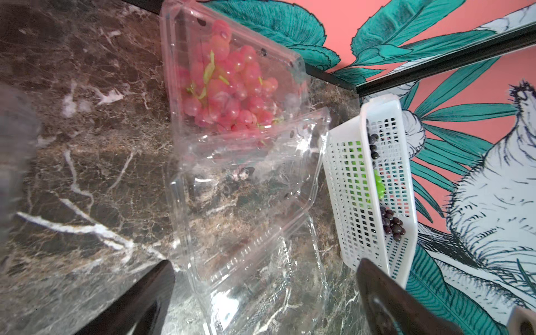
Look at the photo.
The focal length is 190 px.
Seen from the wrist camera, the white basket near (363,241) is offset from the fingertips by 18.6cm right.
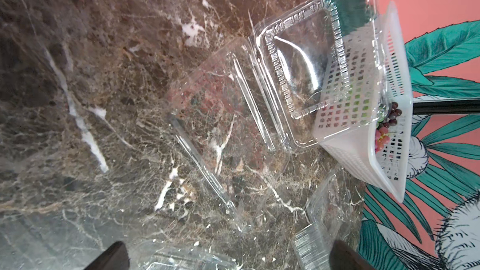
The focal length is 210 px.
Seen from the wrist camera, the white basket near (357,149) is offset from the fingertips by 19.6cm right.
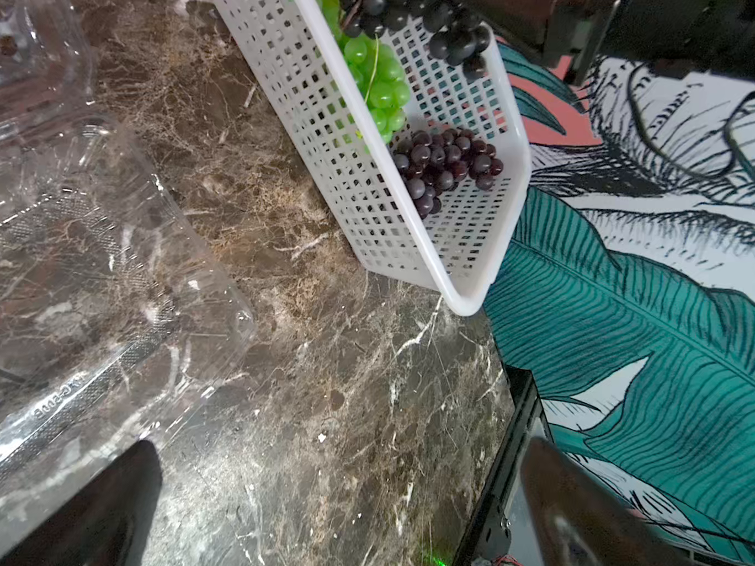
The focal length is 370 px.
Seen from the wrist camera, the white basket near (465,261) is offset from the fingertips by 11.3cm right.
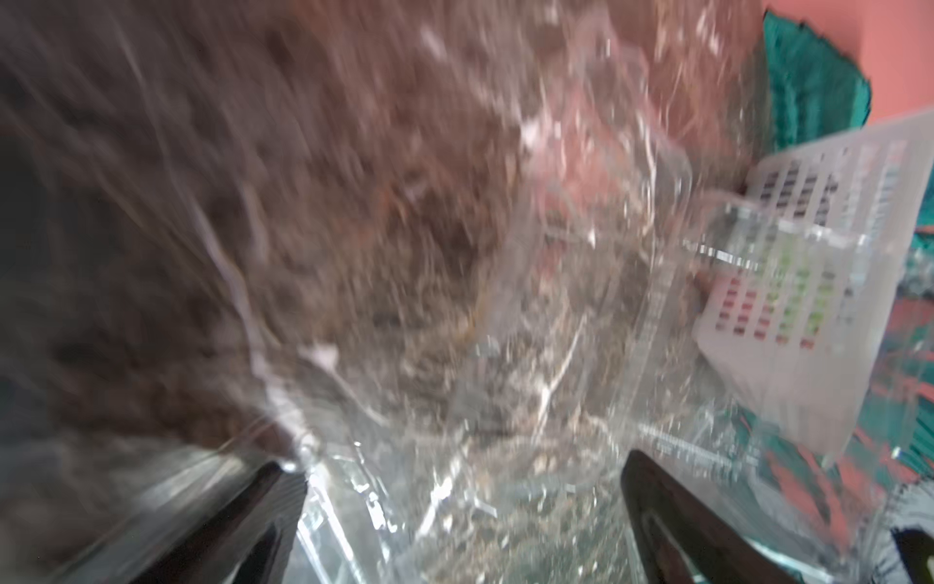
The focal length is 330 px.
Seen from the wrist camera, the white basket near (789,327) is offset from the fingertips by 25.5cm right.
